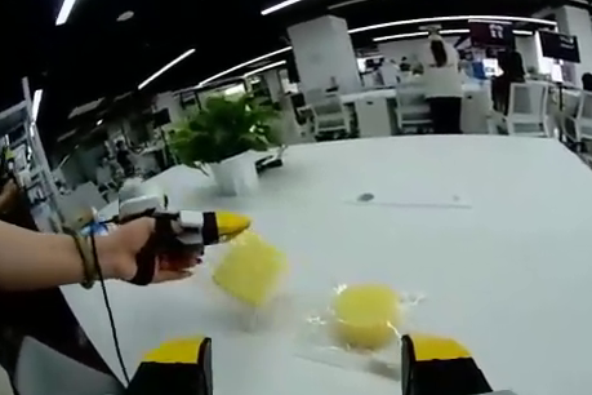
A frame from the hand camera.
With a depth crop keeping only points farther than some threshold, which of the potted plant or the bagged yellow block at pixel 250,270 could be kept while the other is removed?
The potted plant.
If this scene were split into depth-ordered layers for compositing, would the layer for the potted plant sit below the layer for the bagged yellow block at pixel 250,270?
Yes.
